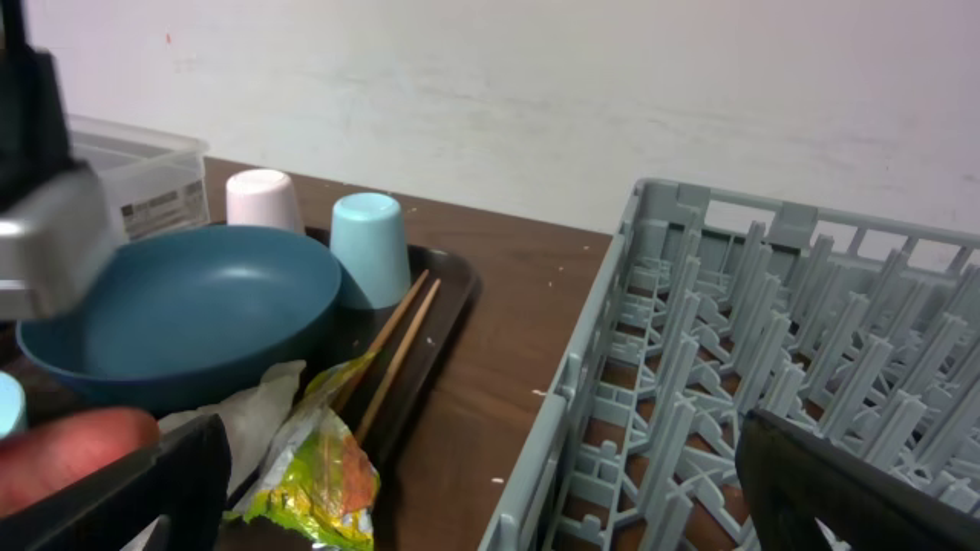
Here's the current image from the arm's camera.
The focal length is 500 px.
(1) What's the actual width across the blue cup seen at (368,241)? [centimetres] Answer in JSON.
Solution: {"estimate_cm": 6.1}
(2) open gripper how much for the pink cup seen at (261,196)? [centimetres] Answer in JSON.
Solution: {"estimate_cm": 5.8}
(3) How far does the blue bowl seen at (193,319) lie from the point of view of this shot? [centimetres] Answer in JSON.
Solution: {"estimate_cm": 39.8}
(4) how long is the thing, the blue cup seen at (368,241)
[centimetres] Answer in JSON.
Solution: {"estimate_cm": 9.9}
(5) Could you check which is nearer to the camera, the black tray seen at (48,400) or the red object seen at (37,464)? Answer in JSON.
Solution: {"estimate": "red object"}
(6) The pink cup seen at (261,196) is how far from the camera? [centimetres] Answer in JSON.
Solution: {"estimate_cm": 44.0}
